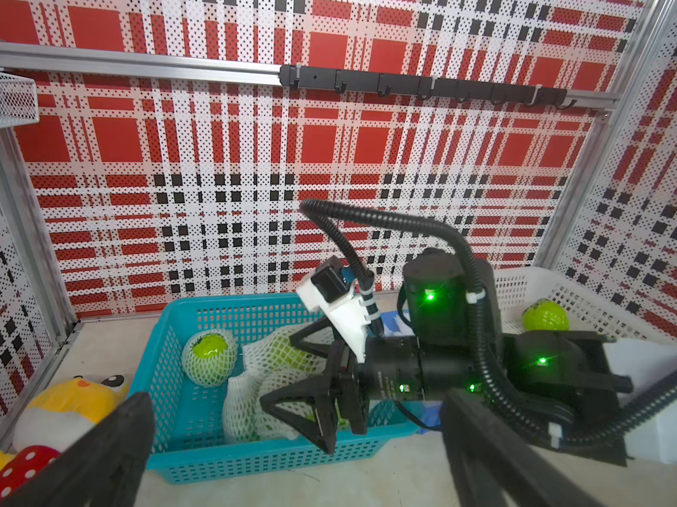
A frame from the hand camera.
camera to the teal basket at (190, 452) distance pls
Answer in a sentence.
The teal basket at (190, 452) is at a depth of 30.5 centimetres.
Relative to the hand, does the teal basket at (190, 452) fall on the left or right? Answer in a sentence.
In the photo, the teal basket at (190, 452) is found to the left of the gripper.
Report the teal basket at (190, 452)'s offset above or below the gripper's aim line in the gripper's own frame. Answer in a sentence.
The gripper-frame vertical offset from the gripper line to the teal basket at (190, 452) comes out to 23.3 centimetres down.
